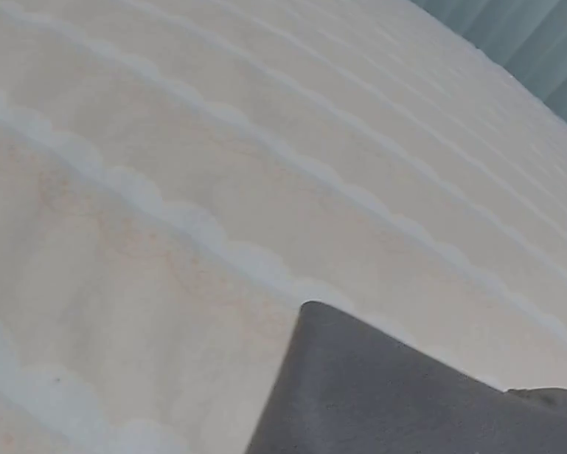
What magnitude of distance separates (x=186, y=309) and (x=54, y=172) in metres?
0.075

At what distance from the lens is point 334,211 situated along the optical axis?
183mm

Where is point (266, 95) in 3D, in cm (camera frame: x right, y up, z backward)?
(-1.2, 7.9, -23.8)

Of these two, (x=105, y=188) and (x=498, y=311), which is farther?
(x=498, y=311)

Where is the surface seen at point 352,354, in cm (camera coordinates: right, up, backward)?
(2.2, -4.1, -11.9)

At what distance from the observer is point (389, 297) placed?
0.157 metres

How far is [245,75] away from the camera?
247 millimetres

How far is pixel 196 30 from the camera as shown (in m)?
0.270

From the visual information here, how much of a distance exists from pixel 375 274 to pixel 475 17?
1.486 m

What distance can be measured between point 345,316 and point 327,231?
0.049 meters

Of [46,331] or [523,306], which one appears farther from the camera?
[523,306]

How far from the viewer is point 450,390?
0.381ft

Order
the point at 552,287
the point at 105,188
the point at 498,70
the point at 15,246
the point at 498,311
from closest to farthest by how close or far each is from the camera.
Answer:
1. the point at 15,246
2. the point at 105,188
3. the point at 498,311
4. the point at 552,287
5. the point at 498,70

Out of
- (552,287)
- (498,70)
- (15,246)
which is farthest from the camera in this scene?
(498,70)

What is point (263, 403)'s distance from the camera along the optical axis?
0.105 metres

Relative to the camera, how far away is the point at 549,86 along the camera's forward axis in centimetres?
125.2

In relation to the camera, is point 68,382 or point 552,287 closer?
point 68,382

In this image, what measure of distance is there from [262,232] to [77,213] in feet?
0.222

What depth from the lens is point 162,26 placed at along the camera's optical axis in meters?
0.258

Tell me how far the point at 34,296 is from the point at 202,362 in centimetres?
5.4

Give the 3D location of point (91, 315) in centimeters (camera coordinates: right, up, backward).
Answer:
(-5.7, -2.3, -10.7)

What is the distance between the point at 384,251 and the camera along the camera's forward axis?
177mm

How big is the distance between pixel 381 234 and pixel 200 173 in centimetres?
8.8
